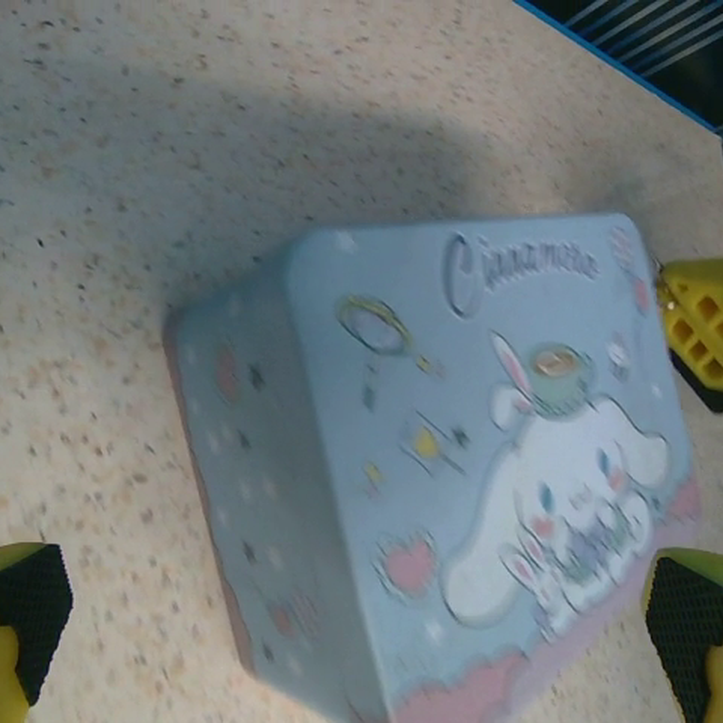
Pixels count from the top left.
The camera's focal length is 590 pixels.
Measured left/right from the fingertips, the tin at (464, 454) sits 3 centimetres to the right.
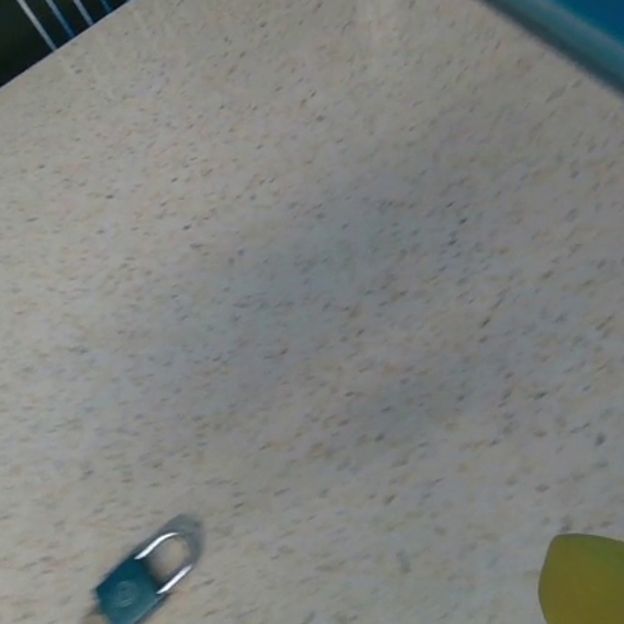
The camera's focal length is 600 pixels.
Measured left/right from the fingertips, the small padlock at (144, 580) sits 4 centimetres to the left.
